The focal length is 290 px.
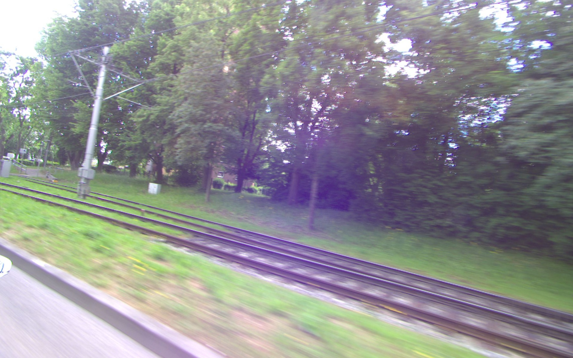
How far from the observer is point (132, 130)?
90.2 feet

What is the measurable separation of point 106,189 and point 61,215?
695 inches

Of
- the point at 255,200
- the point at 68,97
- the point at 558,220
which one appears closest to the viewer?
the point at 558,220

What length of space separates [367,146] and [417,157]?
4088mm

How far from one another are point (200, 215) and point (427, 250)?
11123 millimetres

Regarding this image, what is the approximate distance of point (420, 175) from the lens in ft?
49.1

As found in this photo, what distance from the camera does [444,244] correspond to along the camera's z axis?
13825 millimetres

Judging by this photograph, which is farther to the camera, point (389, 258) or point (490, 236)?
point (490, 236)

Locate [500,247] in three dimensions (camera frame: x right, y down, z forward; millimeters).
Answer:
(9611, 2648, 13319)

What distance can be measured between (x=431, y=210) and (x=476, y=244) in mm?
2391

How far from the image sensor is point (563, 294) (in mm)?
8823

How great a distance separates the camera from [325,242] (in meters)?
12.0

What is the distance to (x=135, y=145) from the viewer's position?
25.3 meters

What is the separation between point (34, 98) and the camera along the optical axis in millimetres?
35555

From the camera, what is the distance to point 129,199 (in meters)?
19.8

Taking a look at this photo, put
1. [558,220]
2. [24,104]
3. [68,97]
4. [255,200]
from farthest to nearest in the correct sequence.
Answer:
[24,104], [68,97], [255,200], [558,220]

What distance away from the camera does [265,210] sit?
19.2 metres

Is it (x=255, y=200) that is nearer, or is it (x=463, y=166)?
(x=463, y=166)

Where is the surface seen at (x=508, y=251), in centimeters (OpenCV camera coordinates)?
(980, 277, 1309)

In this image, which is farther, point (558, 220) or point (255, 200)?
point (255, 200)

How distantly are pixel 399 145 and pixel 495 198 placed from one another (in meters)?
4.76

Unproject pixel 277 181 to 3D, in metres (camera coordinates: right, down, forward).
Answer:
(-0.83, -0.40, 23.95)

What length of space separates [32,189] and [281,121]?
51.8ft
